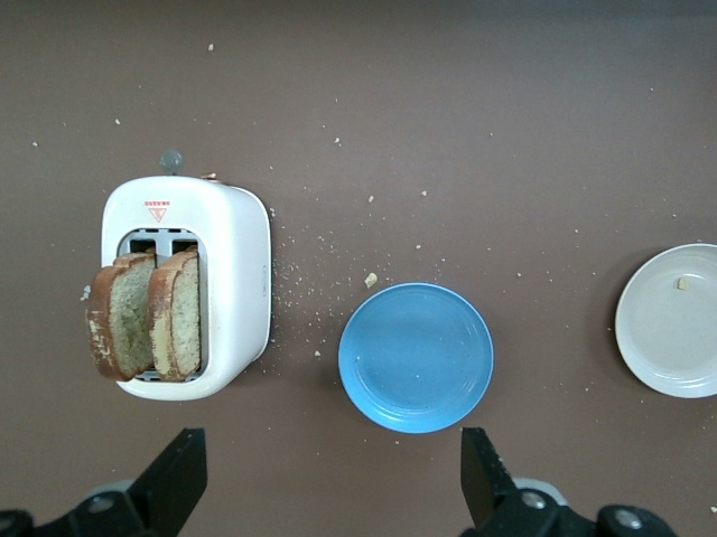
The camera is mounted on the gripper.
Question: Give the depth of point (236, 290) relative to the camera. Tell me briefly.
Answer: Approximately 433 millimetres.

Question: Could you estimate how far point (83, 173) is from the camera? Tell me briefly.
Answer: Roughly 563 millimetres.

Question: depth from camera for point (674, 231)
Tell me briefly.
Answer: Roughly 550 millimetres from the viewpoint.

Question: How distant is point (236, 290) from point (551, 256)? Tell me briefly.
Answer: 392 millimetres

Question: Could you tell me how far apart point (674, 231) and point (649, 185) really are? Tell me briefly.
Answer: It's about 68 millimetres.

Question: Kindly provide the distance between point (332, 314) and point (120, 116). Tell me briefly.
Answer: My estimate is 376 millimetres.

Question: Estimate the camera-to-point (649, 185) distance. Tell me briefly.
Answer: Approximately 546 millimetres.

